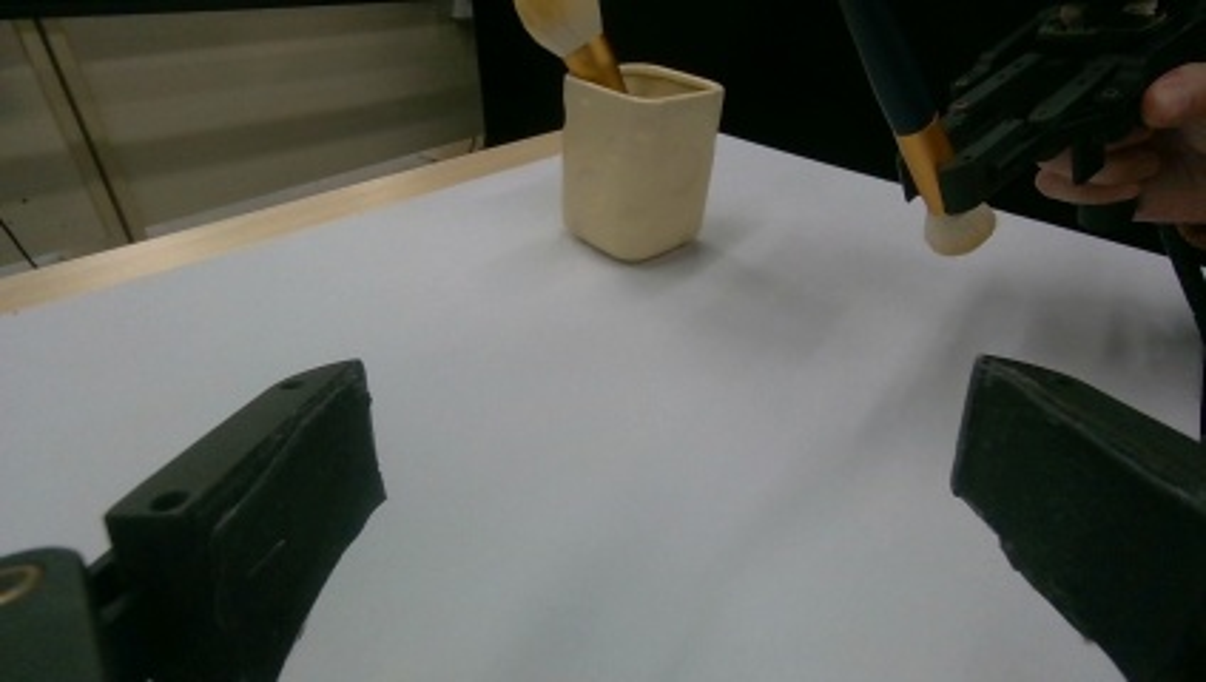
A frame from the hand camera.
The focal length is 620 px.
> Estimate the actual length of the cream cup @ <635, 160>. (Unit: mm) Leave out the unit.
138
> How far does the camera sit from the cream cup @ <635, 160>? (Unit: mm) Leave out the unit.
369
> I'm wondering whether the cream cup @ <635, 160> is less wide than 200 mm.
Yes.
